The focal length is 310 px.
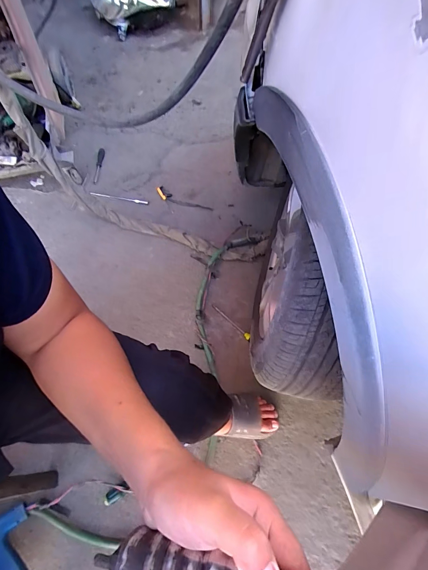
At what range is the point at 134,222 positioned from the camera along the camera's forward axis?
111.1 cm

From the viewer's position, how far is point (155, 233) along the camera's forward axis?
1099mm

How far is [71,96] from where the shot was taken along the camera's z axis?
1347 millimetres

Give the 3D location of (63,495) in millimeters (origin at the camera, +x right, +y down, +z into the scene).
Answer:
(-361, 506, 744)

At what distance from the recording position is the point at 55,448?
85.7 cm

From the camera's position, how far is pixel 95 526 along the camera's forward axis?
74.6cm

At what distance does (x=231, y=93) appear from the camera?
1.361 metres

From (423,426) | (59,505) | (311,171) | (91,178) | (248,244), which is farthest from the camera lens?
(91,178)

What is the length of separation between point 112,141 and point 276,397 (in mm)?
1199

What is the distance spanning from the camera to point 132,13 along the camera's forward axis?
4.793 feet

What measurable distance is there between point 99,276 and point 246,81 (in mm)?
733

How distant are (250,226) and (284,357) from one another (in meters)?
0.638

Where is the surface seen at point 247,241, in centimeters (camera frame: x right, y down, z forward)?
(11.5, -15.0, 106.4)

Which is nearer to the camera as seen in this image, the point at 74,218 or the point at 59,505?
the point at 59,505

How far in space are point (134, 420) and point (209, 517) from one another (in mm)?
112

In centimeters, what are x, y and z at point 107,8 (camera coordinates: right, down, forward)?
(-54.3, -140.8, 157.4)

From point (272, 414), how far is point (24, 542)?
25.91 inches

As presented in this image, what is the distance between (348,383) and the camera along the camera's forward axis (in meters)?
0.379

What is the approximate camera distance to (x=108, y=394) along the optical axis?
0.963ft

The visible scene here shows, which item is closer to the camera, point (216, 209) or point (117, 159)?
point (216, 209)

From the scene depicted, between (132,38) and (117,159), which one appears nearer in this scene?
(117,159)

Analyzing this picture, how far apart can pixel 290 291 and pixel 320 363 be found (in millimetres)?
128

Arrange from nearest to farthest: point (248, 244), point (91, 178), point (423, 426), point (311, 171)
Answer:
point (423, 426) → point (311, 171) → point (248, 244) → point (91, 178)
